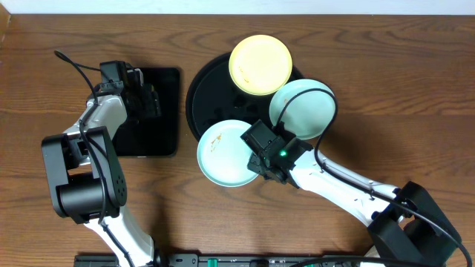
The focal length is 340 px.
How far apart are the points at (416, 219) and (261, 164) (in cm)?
35.3
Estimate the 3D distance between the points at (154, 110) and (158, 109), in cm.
2.1
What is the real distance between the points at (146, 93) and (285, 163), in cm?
44.1
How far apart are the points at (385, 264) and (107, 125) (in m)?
0.49
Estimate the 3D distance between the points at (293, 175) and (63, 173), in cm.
36.3
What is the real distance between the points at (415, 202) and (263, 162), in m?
0.36
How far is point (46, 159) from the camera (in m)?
0.49
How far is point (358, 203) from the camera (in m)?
0.48
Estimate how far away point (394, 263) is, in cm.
45.5
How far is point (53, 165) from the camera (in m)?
0.49
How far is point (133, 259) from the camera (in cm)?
63.9
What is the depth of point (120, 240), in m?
0.59
